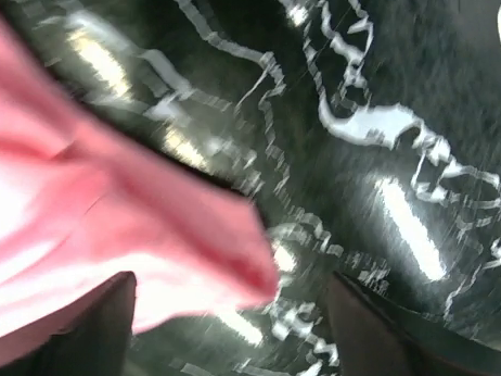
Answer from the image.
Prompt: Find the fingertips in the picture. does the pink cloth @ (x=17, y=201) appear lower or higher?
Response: Higher.

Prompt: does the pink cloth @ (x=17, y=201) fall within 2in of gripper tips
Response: Nope.

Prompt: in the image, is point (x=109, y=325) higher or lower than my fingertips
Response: Lower.

